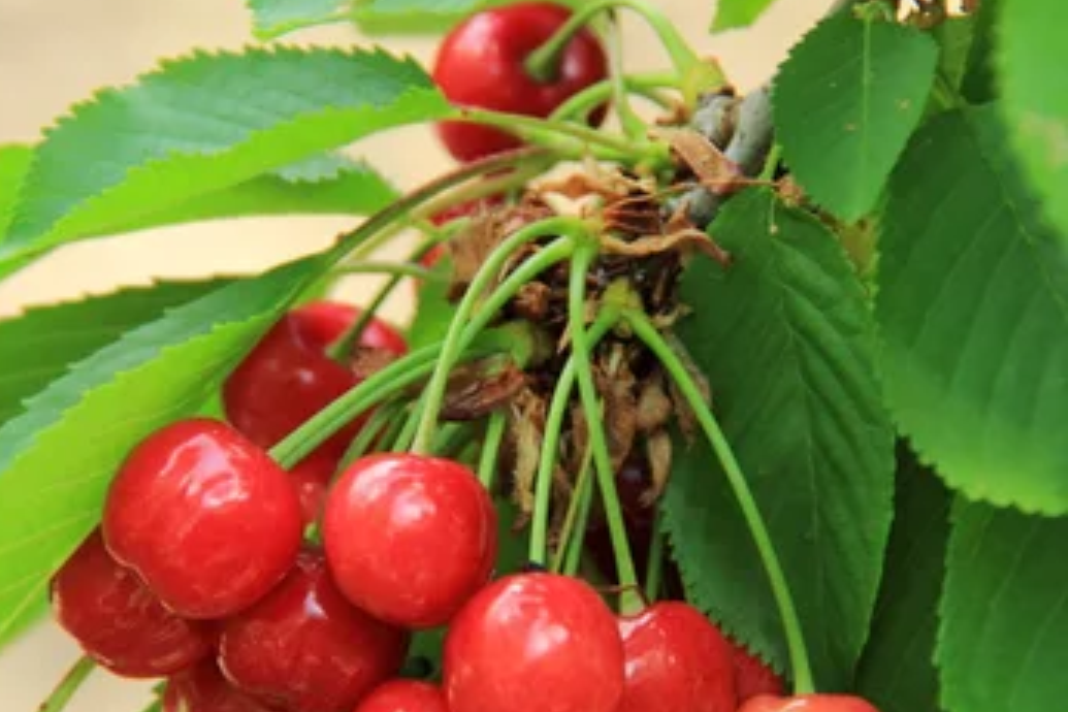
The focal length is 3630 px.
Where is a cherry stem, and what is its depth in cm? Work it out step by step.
Pixel: (738, 493)
Edge pixels: (633, 311), (812, 688)
Size in the image = sqrt((812 - 633)^2 + (688 - 311)^2) = 417 px
Physical size: about 4.9 cm
Distance from the camera = focal length * physical size / size in the image = 3630 * 4.9 / 417 = 42.7 cm
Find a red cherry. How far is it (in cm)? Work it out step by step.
Pixel: (202, 518)
Edge pixels: (131, 453), (273, 586)
Size in the image = sqrt((273 - 131)^2 + (586 - 453)^2) = 195 px
Physical size: about 2.3 cm
Distance from the camera = focal length * physical size / size in the image = 3630 * 2.3 / 195 = 42.8 cm
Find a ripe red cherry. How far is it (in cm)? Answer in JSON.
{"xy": [534, 667], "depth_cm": 41.1}
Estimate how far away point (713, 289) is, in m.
0.456
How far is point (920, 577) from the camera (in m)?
0.441
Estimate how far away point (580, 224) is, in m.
0.460
